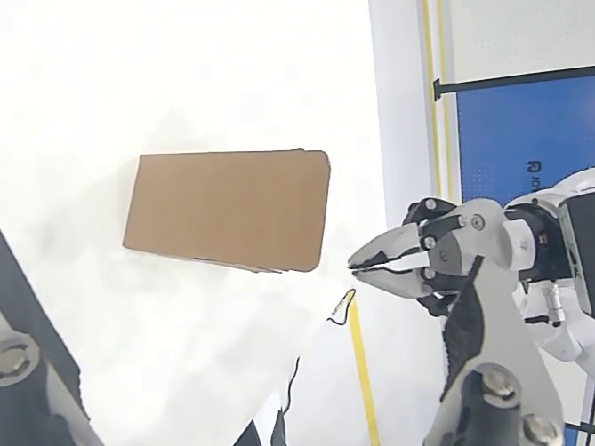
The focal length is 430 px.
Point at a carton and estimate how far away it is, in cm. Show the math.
Pixel: (225, 209)
Edge pixels: (221, 264), (232, 151)
Size in the image = sqrt((232 - 221)^2 + (264 - 151)^2) = 114 px
Real size ≈ 8.0 cm
Distance = focal length * real size / size in the image = 430 * 8.0 / 114 = 30.2 cm
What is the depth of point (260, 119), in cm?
49.5
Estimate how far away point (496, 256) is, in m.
0.298
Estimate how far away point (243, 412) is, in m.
0.531
